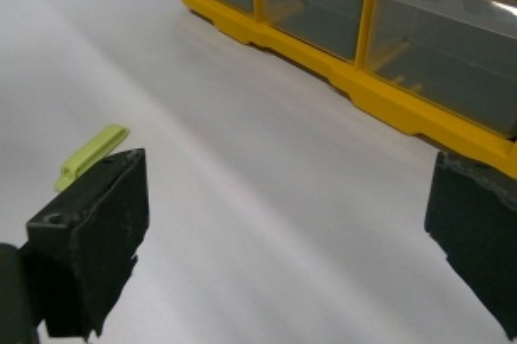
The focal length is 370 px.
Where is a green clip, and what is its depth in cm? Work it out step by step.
Position in the image: (105, 140)
Endpoints: (57, 180), (123, 127)
Size in the image = sqrt((123 - 57)^2 + (180 - 127)^2) = 85 px
Real size: about 5.9 cm
Distance = focal length * real size / size in the image = 370 * 5.9 / 85 = 25.7 cm
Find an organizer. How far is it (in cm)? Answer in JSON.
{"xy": [457, 37], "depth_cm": 21.8}
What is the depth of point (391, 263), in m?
0.197
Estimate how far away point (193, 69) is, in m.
0.352
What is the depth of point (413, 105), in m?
0.256
